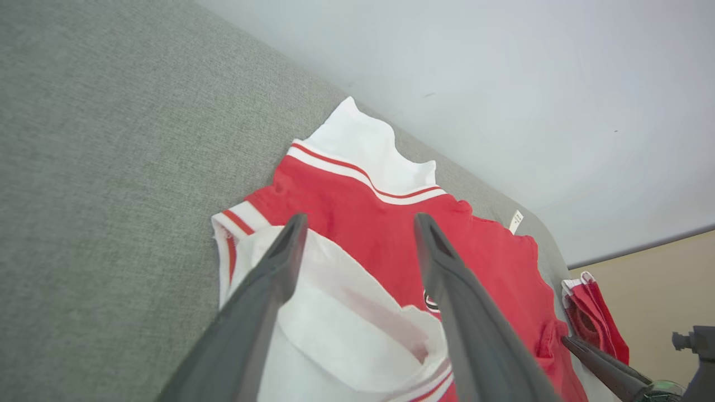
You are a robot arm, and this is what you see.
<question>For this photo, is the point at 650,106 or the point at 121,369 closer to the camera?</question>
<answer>The point at 121,369</answer>
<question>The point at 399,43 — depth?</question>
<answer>383 mm</answer>
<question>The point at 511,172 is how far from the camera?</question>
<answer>634 mm</answer>
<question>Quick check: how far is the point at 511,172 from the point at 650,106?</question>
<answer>267 mm</answer>
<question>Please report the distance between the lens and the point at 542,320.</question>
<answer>310 mm</answer>
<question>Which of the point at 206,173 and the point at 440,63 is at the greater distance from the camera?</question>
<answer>The point at 440,63</answer>
